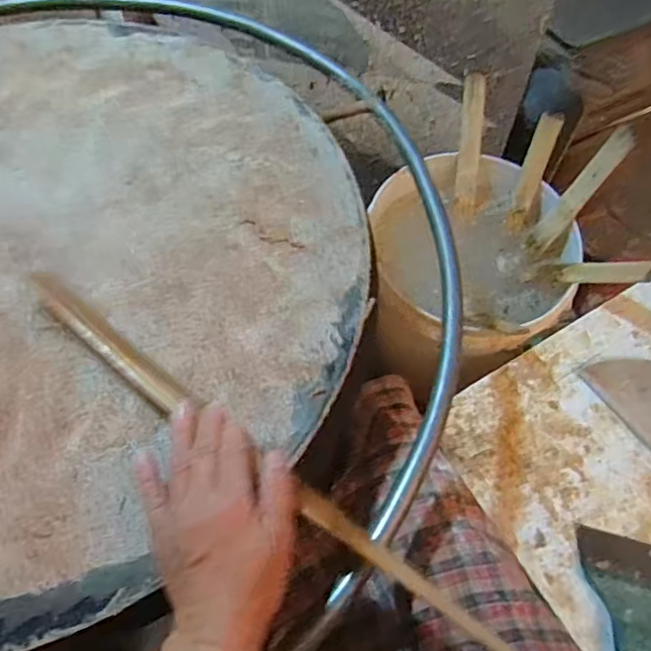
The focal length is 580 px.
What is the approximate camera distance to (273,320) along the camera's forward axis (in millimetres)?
497

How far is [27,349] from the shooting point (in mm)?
484

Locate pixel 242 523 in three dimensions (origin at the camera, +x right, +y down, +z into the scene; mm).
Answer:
(-52, 126, 376)

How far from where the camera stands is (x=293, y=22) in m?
0.870

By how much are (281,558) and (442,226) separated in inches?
13.90

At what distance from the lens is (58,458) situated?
0.444 metres

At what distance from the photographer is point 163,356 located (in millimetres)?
479

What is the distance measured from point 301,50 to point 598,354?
516mm

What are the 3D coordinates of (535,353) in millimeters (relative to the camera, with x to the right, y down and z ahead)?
(250, 33, 685)

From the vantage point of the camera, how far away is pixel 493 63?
2.782 ft

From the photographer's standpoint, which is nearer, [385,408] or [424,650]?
[424,650]

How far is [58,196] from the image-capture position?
1.809 feet

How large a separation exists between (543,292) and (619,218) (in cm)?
107.7

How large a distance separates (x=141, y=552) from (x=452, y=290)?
341 millimetres

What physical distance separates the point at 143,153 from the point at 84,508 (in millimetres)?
339

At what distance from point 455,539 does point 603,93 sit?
968 mm

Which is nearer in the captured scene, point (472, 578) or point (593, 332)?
point (472, 578)

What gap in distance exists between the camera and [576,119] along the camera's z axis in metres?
1.083

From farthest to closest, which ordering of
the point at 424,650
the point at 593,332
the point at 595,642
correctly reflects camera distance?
the point at 593,332, the point at 595,642, the point at 424,650

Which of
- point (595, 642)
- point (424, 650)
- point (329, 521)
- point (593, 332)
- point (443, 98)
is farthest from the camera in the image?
point (443, 98)

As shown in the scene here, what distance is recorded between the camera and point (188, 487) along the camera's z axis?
15.25 inches

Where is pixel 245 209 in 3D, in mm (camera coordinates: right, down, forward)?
(-76, -111, 548)

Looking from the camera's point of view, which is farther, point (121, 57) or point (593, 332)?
point (593, 332)
